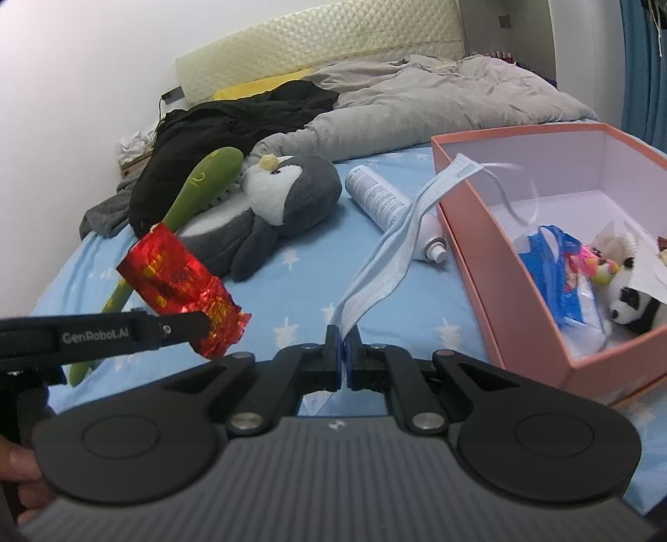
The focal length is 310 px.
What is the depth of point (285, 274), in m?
0.399
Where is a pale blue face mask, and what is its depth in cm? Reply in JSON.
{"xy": [385, 266], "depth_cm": 13.0}
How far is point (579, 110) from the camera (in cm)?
61.4
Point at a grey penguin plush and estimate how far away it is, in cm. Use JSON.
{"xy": [283, 196], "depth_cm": 40.1}
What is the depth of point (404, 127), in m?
0.580
